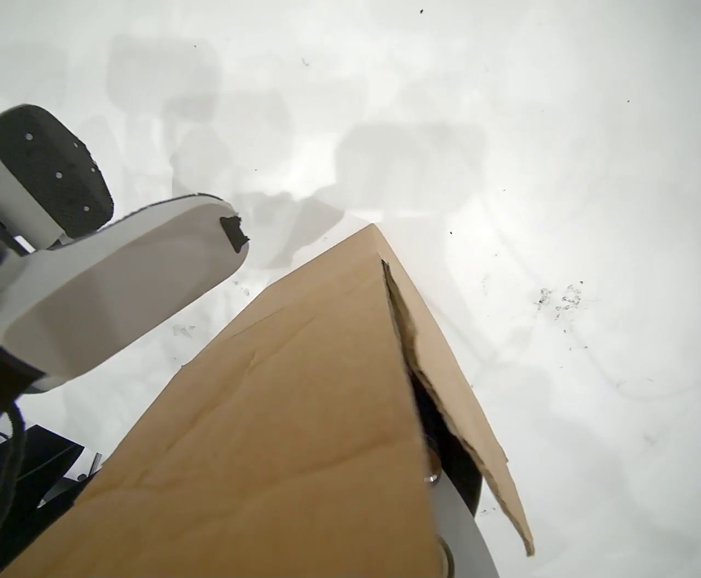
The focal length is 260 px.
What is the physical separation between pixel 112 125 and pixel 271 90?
0.336 ft

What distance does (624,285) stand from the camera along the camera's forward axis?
0.456 ft

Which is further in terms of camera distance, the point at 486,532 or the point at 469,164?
the point at 486,532

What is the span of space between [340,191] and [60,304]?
12.6 centimetres

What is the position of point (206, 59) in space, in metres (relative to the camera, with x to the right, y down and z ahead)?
(-0.070, -0.119, 0.132)

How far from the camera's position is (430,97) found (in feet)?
0.41

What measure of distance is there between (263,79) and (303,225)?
0.08 m

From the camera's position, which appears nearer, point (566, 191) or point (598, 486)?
point (566, 191)

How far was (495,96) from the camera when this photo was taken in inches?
4.73

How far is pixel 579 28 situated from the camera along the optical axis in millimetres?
104

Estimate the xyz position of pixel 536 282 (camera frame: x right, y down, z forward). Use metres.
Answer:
(0.113, 0.000, 0.147)

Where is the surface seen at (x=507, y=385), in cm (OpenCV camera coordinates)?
(11.2, 6.8, 17.1)

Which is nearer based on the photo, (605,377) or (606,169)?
(606,169)

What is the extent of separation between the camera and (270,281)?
0.566ft

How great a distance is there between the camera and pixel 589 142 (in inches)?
4.71

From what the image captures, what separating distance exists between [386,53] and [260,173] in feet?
0.29

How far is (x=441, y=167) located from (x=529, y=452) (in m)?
0.21

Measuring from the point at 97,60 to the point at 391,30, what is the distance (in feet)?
0.55

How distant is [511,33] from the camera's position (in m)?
0.11

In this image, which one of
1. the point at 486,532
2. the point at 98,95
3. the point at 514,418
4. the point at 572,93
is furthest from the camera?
the point at 486,532

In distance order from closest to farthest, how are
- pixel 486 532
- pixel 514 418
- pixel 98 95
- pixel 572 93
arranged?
pixel 572 93, pixel 98 95, pixel 514 418, pixel 486 532

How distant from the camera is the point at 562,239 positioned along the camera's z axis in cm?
13.7

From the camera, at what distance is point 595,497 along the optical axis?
7.61 inches
